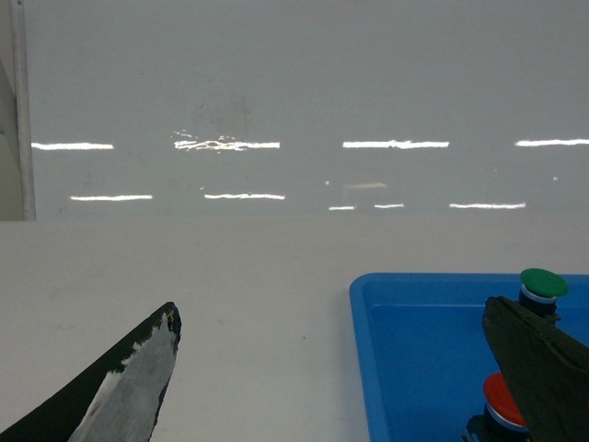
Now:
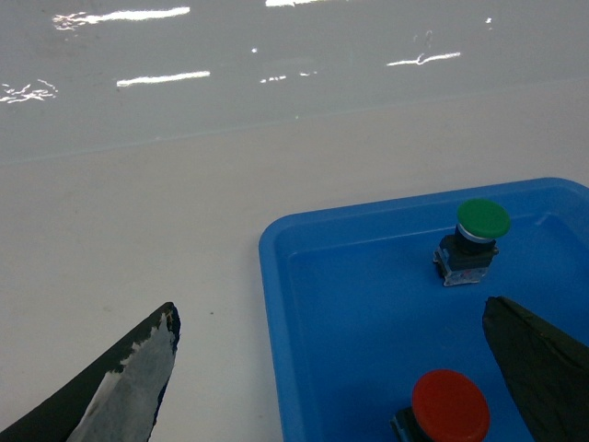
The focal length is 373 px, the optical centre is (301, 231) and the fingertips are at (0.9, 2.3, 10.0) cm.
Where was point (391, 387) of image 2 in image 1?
[459, 414]
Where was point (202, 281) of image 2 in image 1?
[297, 315]
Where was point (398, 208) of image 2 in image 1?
[467, 279]
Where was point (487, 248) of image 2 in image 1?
[548, 310]
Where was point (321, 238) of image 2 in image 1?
[400, 296]
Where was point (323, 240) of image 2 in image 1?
[401, 298]
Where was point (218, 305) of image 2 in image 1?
[310, 333]
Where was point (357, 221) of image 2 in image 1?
[432, 285]
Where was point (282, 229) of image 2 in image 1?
[369, 282]
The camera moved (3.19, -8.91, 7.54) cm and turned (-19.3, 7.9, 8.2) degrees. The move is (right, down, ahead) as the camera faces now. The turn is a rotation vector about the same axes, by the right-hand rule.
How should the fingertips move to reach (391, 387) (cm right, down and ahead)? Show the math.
Same point in image 1: (459, 414)
Lens distortion: small
Without the rotation = (459, 414) rotated by (19.3, -7.9, -8.2) degrees = (403, 254)
Parallax in y = 254 - 387 = -133 px
Pixels from centre = 254 - 231 = 23 px
Depth = (focal length * move down - pixels from centre * move ahead) / parallax = (373 * (-8.91) - 23 * 7.54) / (-133) = (-3323.43 - 173.42) / (-133) = -3496.85 / (-133) = 26.3 cm
Right of the camera = (x - centre x) * depth / focal length = (391 - 301) * 26.3 / 373 = 6.3 cm
Down from the camera = (y - centre y) * depth / focal length = (387 - 231) * 26.3 / 373 = 11.0 cm
From the fingertips = (right, down, depth) - fingertips = (6.3, 11.0, 26.3) - (0.9, 2.3, 10.0) = (5.4, 8.7, 16.3) cm
Between the fingers? no
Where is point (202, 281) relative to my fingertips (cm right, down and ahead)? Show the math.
Same point in image 1: (297, 315)
Lens distortion: small
Without the rotation = (297, 315) rotated by (19.3, -7.9, -8.2) degrees = (248, 192)
Parallax in y = 192 - 281 = -89 px
Pixels from centre = 192 - 231 = -39 px
Depth = (focal length * move down - pixels from centre * move ahead) / parallax = (373 * (-8.91) - (-39) * 7.54) / (-89) = (-3323.43 - (-294.06)) / (-89) = -3029.37 / (-89) = 34.0 cm
Right of the camera = (x - centre x) * depth / focal length = (202 - 301) * 34.0 / 373 = -9.0 cm
Down from the camera = (y - centre y) * depth / focal length = (281 - 231) * 34.0 / 373 = 4.6 cm
From the fingertips = (right, down, depth) - fingertips = (-9.0, 4.6, 34.0) - (0.9, 2.3, 10.0) = (-9.9, 2.3, 24.0) cm
Between the fingers? no
